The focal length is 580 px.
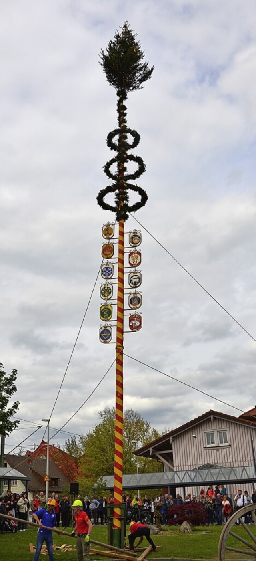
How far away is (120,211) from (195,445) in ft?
82.8

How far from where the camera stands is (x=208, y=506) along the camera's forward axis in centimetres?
2855

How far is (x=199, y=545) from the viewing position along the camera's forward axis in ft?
61.9

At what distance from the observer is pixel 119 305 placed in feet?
63.4

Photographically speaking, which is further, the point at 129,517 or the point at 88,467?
the point at 88,467

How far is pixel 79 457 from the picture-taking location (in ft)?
232

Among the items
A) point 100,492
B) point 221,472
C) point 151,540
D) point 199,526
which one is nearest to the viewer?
point 151,540

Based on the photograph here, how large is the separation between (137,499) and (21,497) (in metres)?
10.9

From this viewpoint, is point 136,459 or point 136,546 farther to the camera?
point 136,459

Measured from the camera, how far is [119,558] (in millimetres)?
15984

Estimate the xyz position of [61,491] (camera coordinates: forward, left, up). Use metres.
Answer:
(68.62, 7.93, -25.08)

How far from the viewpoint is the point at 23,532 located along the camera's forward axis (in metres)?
25.6

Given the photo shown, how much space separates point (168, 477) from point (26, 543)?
695 inches

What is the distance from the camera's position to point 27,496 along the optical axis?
30.7 metres

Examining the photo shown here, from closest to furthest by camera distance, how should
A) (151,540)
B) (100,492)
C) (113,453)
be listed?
1. (151,540)
2. (100,492)
3. (113,453)

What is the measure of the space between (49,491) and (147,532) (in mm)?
60691

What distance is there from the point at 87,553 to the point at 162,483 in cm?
2412

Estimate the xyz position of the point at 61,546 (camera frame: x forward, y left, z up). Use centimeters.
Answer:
(1983, 229, -915)

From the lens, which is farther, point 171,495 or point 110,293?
point 171,495

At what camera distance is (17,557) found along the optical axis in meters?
17.3

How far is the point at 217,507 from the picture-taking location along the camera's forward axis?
92.2 feet

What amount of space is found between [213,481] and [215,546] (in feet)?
56.0

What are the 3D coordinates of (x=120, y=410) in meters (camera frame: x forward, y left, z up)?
(18.30, 0.23, -4.13)
